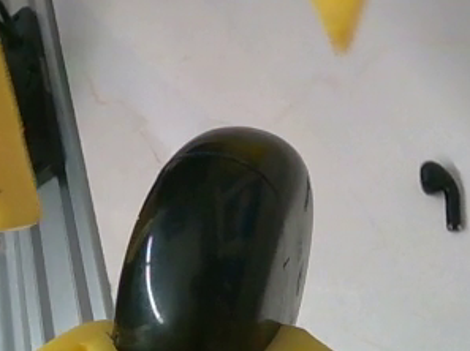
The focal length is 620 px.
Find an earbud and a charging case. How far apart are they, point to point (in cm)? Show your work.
Earbud: pixel (447, 188), depth: about 27.4 cm
Charging case: pixel (217, 269), depth: about 7.6 cm
Offset in the image plane: about 11.3 cm
Depth offset = 27.4 - 7.6 = 19.8 cm
Straight-line distance = sqrt(offset in the image plane^2 + depth offset^2) = sqrt(11.3^2 + 19.8^2) = 22.8 cm
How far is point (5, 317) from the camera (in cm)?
40.2
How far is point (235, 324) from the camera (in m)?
0.076
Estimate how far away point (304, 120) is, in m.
0.342
